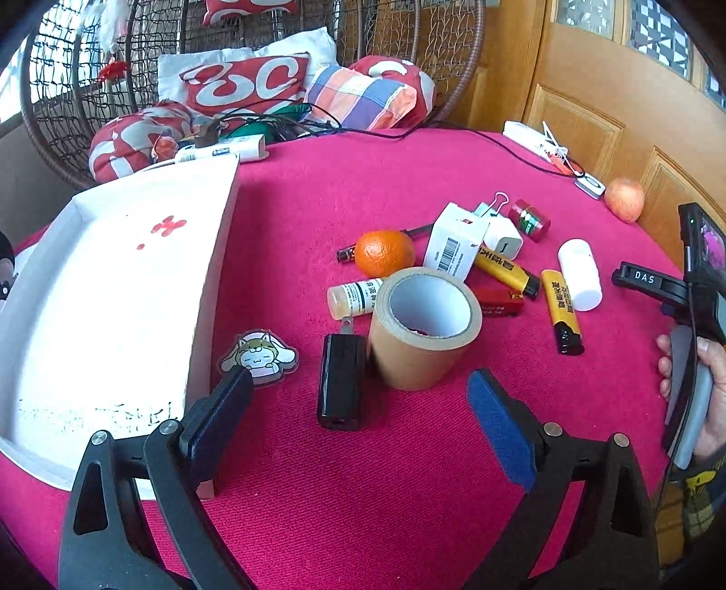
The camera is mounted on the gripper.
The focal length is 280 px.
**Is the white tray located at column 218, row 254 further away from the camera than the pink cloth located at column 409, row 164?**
no

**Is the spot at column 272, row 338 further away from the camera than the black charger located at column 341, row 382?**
yes

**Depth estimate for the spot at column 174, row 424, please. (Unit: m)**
Roughly 0.069 metres from the viewpoint.

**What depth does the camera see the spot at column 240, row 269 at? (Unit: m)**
Looks like 0.196 metres.

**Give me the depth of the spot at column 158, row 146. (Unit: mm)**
Close to 321 millimetres.

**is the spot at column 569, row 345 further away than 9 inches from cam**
no

